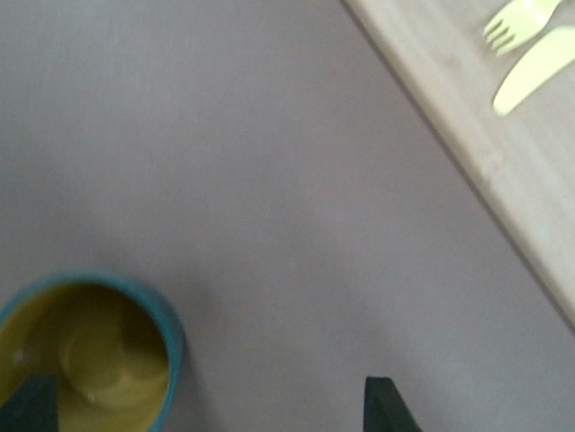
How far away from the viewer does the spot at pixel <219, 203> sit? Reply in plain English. I'd say 0.325m.
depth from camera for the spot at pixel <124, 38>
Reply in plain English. I'd say 0.332m.
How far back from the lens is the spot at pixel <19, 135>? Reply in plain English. Approximately 0.315m.
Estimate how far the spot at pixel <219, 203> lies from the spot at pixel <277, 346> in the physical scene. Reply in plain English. ~0.094m
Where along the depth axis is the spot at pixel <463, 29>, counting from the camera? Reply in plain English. Around 0.343m.
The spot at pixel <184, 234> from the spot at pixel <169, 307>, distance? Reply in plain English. They're about 0.045m apart.
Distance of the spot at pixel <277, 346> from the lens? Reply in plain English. It's about 0.318m away.
